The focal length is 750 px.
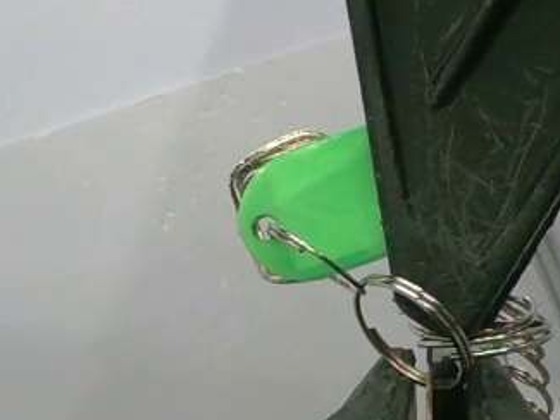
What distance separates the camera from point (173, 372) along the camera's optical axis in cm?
75.2

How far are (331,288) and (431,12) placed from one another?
29.07 inches

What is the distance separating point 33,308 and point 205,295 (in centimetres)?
15.6

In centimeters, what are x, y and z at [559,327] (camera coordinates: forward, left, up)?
(98.7, -39.0, -16.4)

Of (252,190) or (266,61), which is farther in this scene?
(266,61)

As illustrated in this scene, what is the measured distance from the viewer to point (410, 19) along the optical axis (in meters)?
0.12

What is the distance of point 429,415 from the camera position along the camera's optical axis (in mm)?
115

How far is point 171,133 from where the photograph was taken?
79.6cm

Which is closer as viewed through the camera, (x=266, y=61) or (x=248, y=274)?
(x=248, y=274)

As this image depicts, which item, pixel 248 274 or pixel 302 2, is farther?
pixel 302 2

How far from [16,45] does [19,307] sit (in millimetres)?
236

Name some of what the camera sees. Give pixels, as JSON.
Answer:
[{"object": "silvery wire keyring", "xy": [364, 326]}]

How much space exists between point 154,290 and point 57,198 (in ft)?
0.39

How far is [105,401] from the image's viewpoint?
2.364ft

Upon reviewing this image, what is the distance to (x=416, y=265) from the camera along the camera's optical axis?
0.11 metres

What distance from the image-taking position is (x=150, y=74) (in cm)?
79.8

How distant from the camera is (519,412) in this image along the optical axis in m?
0.10

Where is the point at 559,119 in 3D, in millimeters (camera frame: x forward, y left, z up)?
(107, -41, 14)
